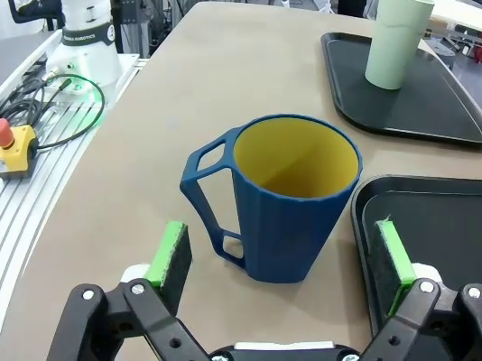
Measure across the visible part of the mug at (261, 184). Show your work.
Real size ≈ 9.4 cm
Edges: (200, 149), (333, 225)
Size in the image = sqrt((333 - 200)^2 + (225 - 149)^2) = 153 px
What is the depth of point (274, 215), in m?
0.172
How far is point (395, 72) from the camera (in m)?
0.488
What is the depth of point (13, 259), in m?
0.333
